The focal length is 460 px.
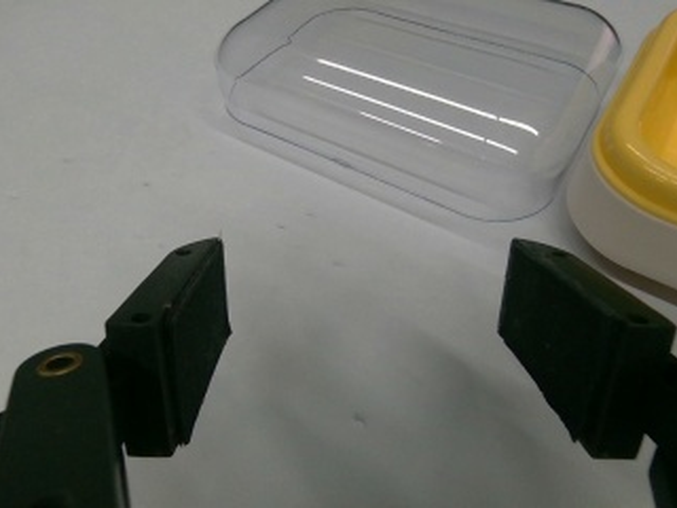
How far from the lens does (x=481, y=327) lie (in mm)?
122

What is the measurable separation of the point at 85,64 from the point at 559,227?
0.208 m

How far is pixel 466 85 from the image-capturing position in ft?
0.597

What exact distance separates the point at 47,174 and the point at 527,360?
0.168 metres

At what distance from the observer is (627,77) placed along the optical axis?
4.97 inches

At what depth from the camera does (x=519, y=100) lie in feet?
0.576

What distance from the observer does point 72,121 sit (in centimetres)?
18.1

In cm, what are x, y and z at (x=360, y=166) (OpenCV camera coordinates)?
(0.8, -3.0, 15.9)

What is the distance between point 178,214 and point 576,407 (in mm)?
123

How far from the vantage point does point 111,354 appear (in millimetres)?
67

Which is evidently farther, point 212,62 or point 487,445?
point 212,62

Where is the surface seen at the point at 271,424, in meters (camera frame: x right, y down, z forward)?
(-0.016, 0.041, 0.109)

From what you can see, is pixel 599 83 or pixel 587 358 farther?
pixel 599 83

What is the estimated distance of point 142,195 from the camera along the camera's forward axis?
15.5 centimetres

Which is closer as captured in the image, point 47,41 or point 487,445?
point 487,445

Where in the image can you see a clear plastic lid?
(428, 100)

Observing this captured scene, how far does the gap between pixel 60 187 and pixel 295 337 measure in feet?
0.345

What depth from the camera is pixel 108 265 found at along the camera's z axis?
138mm
